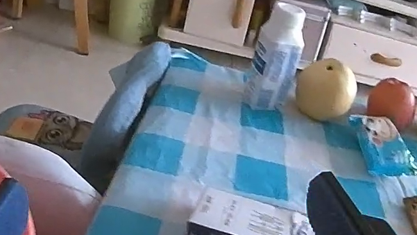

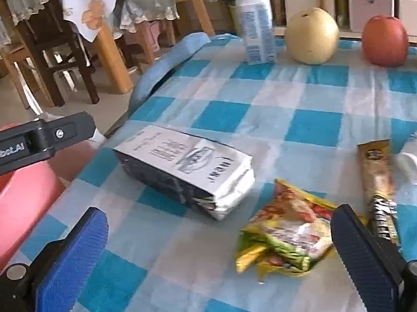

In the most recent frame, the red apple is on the right.
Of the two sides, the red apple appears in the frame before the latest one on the right.
